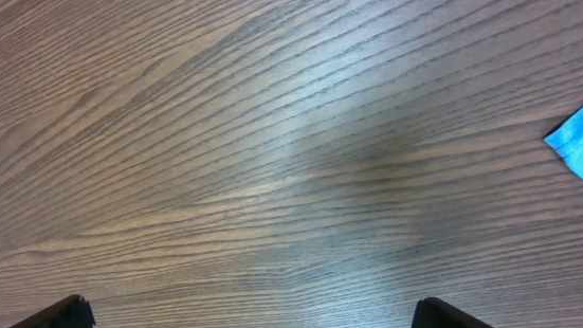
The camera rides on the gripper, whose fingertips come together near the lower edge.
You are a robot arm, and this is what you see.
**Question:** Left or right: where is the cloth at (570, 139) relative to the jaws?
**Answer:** Right.

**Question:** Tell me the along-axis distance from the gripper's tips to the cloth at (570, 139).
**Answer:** Approx. 13.1 centimetres.

